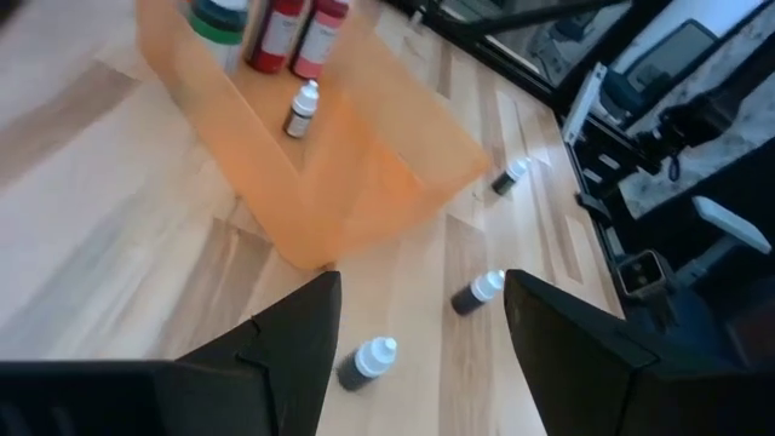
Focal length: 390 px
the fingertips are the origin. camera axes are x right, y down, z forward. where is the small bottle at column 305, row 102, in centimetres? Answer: (-7.7, -11.4, 20.0)
